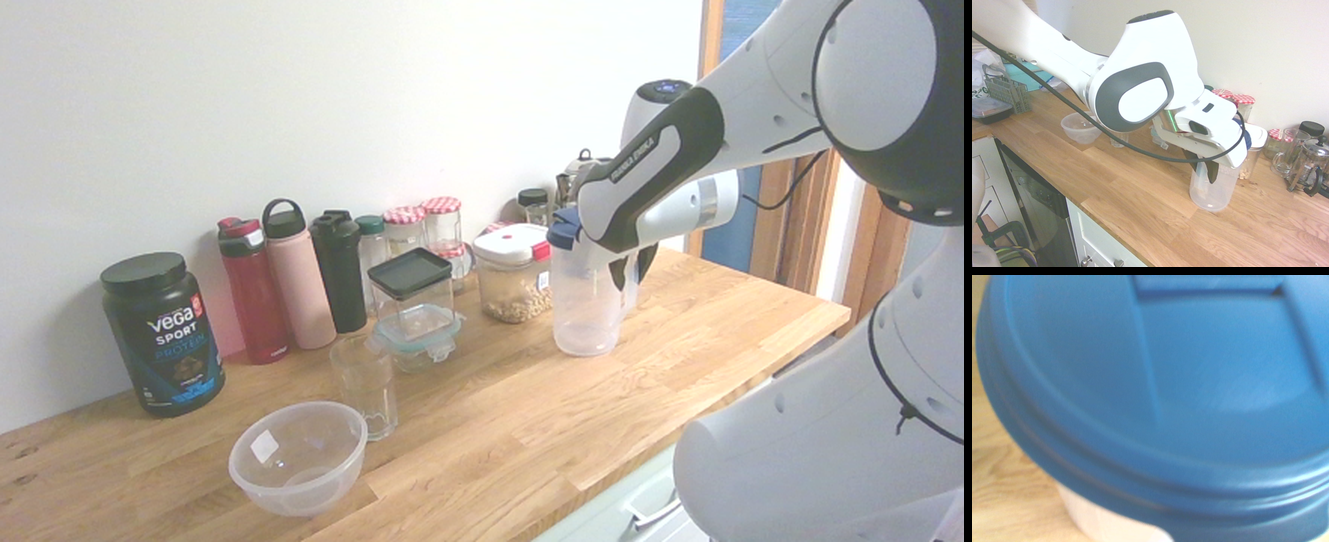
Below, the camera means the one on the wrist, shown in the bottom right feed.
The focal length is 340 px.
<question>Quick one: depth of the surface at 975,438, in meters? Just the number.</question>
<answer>0.273</answer>
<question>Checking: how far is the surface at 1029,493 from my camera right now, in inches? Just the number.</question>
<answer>10.4</answer>
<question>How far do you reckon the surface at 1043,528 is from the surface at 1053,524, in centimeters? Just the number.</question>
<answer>0.8</answer>
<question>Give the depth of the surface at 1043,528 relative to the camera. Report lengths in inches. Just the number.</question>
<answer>10.0</answer>
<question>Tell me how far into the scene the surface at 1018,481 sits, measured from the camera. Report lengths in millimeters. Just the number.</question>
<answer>266</answer>
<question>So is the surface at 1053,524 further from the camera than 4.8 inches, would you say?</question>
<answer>yes</answer>
